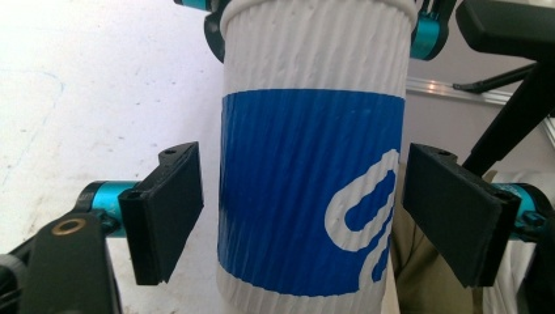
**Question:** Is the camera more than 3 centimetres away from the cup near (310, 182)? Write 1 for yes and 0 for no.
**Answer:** 1

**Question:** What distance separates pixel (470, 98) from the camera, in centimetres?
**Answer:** 115.7 centimetres

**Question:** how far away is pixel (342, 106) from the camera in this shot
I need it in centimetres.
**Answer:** 8.1 centimetres

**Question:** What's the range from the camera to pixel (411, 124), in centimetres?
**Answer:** 107.5 centimetres

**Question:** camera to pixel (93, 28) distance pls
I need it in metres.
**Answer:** 0.341 metres

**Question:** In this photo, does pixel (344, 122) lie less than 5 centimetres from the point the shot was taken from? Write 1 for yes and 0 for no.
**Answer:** 0

